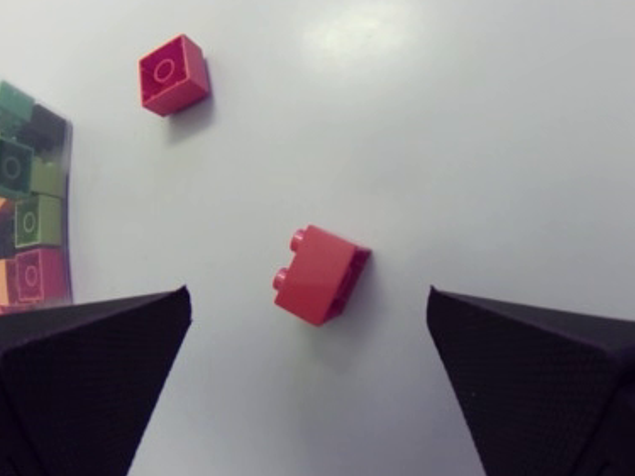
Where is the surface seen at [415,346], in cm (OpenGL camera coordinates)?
(4.0, -4.5, -15.1)

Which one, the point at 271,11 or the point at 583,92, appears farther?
the point at 271,11

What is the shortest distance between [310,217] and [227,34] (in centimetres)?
11.6

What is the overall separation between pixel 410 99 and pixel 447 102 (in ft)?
0.055

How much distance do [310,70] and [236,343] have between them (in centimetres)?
13.5

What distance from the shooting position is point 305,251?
0.442 feet

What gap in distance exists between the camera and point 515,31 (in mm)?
143

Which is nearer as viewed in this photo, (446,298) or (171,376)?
(446,298)

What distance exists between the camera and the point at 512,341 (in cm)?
6.8

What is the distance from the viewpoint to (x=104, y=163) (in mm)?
210

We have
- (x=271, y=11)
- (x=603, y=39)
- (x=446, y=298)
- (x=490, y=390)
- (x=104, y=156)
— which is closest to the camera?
(x=490, y=390)

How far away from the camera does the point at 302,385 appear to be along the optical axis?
0.537 feet

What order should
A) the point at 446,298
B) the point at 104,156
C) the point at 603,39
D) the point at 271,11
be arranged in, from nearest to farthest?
the point at 446,298
the point at 603,39
the point at 271,11
the point at 104,156

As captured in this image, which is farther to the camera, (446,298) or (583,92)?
(583,92)

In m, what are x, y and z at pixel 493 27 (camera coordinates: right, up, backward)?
(0.084, 0.096, -0.146)

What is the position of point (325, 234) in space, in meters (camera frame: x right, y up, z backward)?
(0.003, 0.001, -0.132)

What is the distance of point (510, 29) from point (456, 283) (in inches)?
4.71

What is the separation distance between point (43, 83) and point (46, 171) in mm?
116

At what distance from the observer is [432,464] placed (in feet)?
0.472

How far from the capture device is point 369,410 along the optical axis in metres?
0.154

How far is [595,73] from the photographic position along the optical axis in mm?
131

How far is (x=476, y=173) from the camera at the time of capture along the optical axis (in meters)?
0.147

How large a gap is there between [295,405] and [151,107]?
16.3 cm
